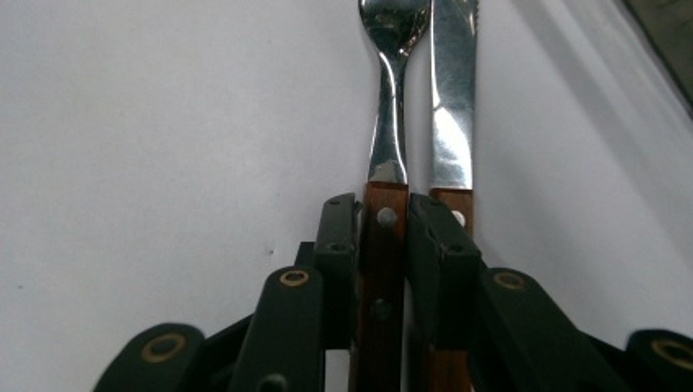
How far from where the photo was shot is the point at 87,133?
0.113m

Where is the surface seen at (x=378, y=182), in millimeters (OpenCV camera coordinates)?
(8, -3, 91)

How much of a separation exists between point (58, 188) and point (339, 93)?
9.4 cm

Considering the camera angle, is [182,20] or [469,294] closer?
[469,294]

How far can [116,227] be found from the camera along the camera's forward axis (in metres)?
0.112

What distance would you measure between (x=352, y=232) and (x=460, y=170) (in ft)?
0.168

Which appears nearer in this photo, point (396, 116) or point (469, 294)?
point (469, 294)

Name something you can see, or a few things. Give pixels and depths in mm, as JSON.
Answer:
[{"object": "knife", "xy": [453, 105], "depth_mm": 113}, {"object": "fork", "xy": [391, 105], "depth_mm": 113}]

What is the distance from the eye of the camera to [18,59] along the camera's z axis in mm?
114

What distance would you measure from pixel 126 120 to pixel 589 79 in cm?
15.1

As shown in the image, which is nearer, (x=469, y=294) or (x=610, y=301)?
(x=469, y=294)

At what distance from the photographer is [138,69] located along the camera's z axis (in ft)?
0.375

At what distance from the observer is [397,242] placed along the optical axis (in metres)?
0.088

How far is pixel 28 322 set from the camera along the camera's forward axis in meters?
0.110

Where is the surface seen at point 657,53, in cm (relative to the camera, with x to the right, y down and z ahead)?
(10.2, -4.7, 11.6)

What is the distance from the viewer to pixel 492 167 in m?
0.114

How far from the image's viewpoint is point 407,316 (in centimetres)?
9.0
